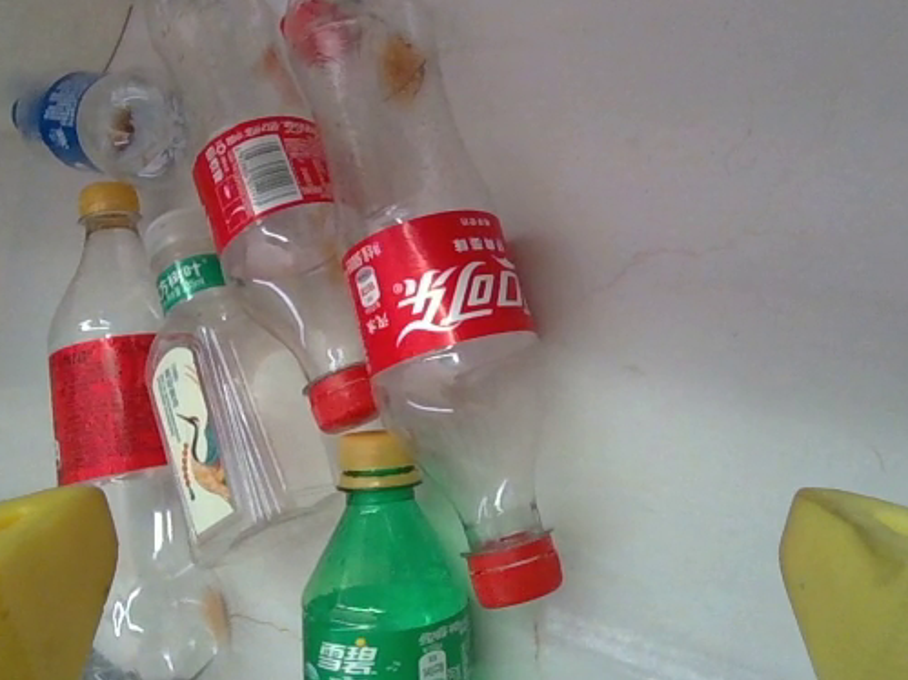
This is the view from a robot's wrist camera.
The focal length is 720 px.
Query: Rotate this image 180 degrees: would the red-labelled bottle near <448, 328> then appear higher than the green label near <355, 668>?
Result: no
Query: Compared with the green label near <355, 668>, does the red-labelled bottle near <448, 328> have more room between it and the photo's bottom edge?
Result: yes
